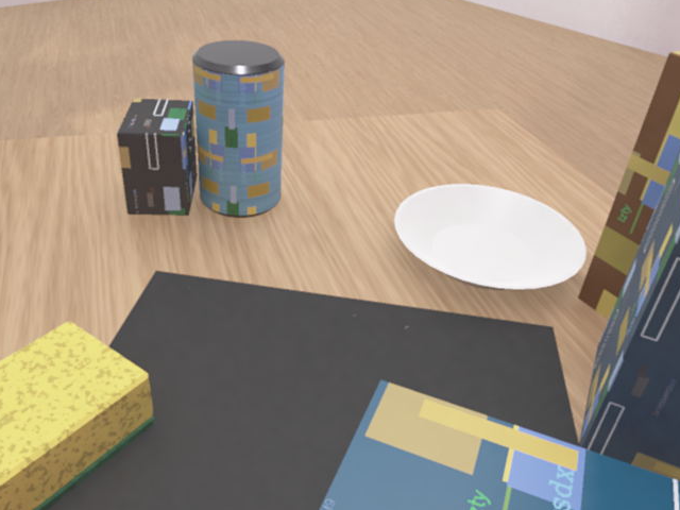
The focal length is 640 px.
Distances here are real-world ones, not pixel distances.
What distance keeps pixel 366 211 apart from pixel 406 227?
0.059m

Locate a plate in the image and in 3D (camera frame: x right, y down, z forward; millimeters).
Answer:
(490, 237), at (118, -14, 501)

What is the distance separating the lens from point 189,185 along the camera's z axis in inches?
19.72

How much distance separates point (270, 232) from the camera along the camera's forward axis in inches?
19.32

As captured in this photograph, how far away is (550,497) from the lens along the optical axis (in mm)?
283

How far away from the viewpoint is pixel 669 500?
28.6cm

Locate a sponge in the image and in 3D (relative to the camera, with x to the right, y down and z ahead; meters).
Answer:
[20,430], at (-0.140, 0.077, 0.279)

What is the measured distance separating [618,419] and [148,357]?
0.255 metres

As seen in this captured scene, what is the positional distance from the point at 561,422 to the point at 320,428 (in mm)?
135

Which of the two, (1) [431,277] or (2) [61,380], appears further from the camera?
(1) [431,277]

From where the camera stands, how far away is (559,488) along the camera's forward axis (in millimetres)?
287

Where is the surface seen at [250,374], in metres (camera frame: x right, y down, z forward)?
(-0.052, 0.069, 0.367)

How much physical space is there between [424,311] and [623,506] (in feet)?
0.574

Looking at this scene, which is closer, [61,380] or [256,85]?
[61,380]

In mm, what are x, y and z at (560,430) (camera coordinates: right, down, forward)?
(121, 97, 351)

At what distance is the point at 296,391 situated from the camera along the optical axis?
1.179 feet

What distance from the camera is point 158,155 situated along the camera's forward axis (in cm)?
46.8

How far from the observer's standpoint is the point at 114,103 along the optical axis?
2.206m
